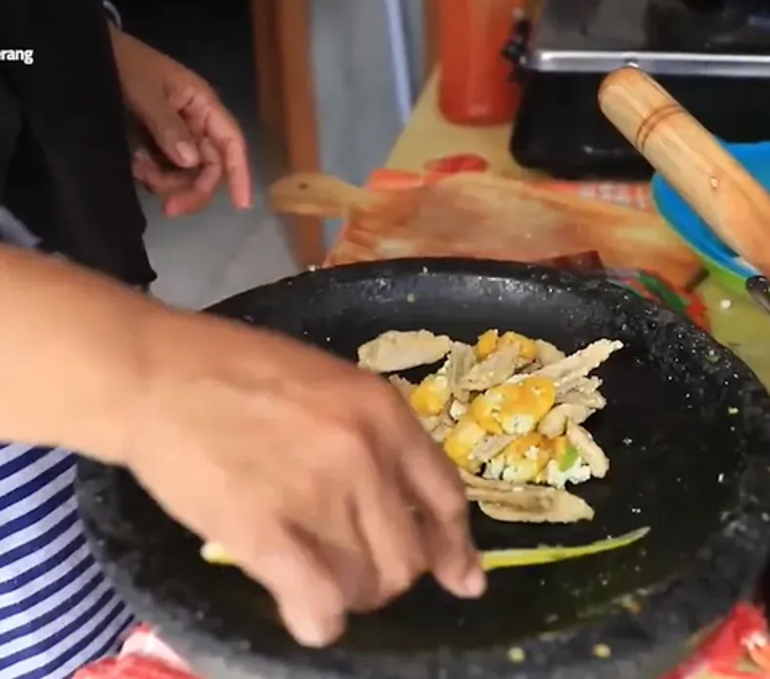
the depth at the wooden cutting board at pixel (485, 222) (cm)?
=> 127.8 centimeters
